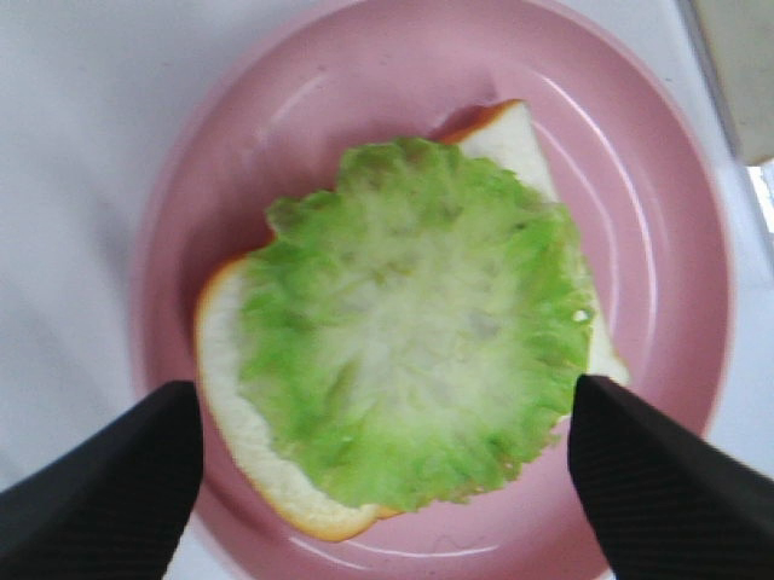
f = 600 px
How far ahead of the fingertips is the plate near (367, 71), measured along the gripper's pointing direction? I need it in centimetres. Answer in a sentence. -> In the gripper's forward direction, the gap from the tips to the plate near (367, 71) measures 9.3 centimetres.
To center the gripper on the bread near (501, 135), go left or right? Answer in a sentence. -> In this image, the bread near (501, 135) sits on the gripper's right.
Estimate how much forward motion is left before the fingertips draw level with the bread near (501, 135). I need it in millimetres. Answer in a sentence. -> The axial distance from the jaws to the bread near (501, 135) is 87 millimetres.
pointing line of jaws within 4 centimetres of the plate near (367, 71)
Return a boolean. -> false
